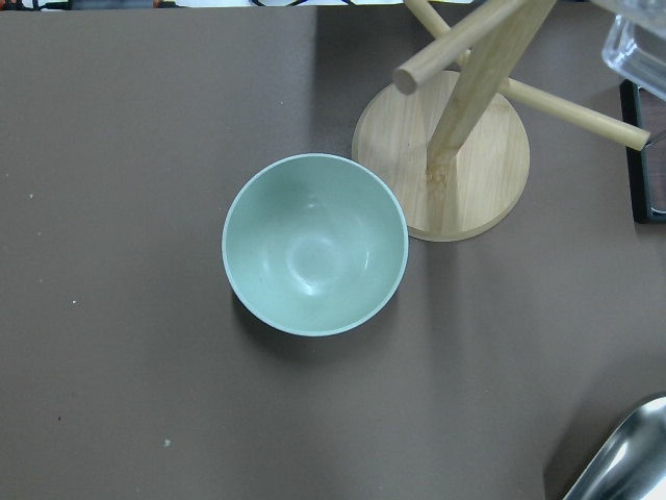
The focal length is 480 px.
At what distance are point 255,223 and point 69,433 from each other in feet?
0.732

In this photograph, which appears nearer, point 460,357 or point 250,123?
point 460,357

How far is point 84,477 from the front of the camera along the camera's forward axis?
374 millimetres

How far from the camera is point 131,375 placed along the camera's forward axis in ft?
1.270

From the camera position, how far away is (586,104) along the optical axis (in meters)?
0.423

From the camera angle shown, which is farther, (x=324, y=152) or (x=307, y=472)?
(x=324, y=152)

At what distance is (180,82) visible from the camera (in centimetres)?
43.2

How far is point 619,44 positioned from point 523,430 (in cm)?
29.3

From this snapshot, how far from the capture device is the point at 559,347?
38.7 cm

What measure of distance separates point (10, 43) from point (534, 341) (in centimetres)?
53.3

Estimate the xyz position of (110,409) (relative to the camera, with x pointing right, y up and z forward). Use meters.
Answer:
(-0.178, -0.128, 0.383)

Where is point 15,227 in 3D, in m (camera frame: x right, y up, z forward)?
(-0.273, 0.018, 0.410)

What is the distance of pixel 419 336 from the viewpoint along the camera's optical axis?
1.279 feet

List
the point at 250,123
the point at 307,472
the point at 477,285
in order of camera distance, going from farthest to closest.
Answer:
1. the point at 250,123
2. the point at 477,285
3. the point at 307,472

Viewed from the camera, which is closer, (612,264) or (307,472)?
(307,472)

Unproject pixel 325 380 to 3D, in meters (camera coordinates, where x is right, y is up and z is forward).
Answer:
(-0.007, -0.106, 0.385)

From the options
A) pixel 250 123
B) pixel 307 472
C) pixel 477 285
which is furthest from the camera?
pixel 250 123

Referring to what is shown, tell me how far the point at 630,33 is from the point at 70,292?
41.5 centimetres

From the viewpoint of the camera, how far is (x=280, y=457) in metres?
0.375

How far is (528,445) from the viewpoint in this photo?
37.4 centimetres

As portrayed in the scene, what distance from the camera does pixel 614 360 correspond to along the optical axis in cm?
38.4

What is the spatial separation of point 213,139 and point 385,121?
15.0cm

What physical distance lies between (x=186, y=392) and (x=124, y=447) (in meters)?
0.063
